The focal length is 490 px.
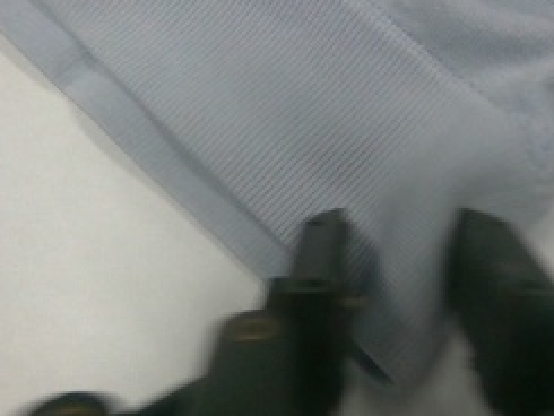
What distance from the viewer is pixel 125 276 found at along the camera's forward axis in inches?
4.58

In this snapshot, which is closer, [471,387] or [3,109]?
[471,387]

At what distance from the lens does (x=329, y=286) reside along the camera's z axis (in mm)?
73

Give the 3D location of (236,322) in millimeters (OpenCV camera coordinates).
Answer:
(-5, 16, 71)

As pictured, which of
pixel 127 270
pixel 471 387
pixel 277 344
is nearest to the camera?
pixel 277 344

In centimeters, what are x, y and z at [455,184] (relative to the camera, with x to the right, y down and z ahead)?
(3.6, -0.5, 9.5)

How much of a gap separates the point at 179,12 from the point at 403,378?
95 mm

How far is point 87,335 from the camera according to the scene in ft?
0.366

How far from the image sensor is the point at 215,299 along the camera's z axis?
0.112m

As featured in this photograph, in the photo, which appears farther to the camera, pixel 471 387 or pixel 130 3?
pixel 130 3

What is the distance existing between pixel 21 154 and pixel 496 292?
113mm

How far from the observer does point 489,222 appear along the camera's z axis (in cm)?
8.7

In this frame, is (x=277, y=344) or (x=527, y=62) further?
(x=527, y=62)

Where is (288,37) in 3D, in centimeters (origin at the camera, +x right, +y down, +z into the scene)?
(0.3, -3.9, 11.5)

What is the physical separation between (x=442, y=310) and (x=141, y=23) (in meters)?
0.093

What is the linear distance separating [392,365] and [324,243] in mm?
26

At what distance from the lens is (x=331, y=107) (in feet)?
0.348

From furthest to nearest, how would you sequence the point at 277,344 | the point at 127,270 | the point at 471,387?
the point at 127,270 → the point at 471,387 → the point at 277,344

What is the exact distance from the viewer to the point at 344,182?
100 millimetres

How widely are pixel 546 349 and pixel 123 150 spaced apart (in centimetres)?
9.1

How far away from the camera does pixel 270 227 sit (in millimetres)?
98

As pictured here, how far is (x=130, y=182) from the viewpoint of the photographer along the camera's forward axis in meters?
0.121

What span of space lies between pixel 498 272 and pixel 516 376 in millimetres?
15
